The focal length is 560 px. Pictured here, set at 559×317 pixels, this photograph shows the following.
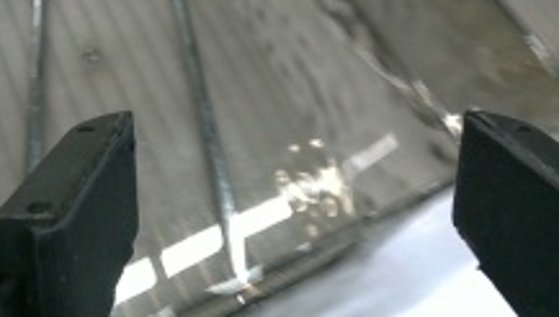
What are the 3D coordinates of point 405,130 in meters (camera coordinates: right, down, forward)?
(0.042, -0.010, 0.191)

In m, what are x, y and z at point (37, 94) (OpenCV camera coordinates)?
(-0.102, -0.027, 0.229)

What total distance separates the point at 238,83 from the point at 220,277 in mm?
87

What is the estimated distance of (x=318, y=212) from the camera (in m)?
0.23

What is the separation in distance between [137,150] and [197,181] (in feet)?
0.09

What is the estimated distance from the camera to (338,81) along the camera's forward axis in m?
0.21

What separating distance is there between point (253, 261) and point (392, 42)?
0.390 ft

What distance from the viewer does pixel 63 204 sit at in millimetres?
71

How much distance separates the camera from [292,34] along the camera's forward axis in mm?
229

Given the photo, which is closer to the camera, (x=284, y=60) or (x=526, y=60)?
(x=526, y=60)

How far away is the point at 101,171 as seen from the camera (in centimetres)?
8.1

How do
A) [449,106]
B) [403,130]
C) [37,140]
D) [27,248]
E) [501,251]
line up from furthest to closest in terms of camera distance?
[449,106]
[37,140]
[403,130]
[501,251]
[27,248]

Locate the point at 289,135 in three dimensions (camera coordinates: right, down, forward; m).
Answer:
(0.004, -0.010, 0.243)

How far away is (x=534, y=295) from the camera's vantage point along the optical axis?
3.36 inches

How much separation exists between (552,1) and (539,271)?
0.917 ft

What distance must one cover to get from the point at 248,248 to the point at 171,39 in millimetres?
104

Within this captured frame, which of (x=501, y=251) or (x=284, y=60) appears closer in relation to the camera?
(x=501, y=251)

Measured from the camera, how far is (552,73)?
7.41 inches

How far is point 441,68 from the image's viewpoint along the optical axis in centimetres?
23.5

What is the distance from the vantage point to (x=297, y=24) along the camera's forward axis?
0.22 m

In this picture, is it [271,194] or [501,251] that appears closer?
[501,251]

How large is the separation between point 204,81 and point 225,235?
0.234 ft

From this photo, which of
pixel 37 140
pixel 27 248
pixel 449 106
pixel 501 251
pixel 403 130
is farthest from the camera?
pixel 449 106
